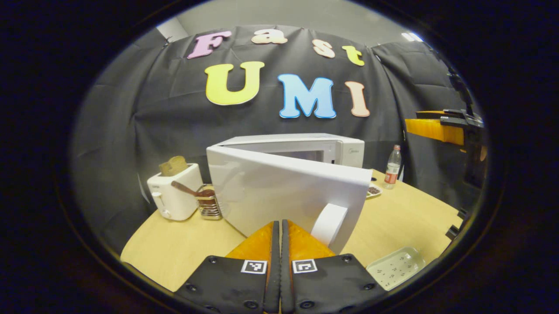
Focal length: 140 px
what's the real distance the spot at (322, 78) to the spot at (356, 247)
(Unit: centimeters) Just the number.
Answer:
97.3
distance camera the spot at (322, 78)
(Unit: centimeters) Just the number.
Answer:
72.0
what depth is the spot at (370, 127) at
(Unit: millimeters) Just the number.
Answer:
851
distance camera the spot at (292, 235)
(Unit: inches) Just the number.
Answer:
4.4
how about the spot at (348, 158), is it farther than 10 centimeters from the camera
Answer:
yes
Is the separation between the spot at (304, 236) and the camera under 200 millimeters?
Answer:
yes
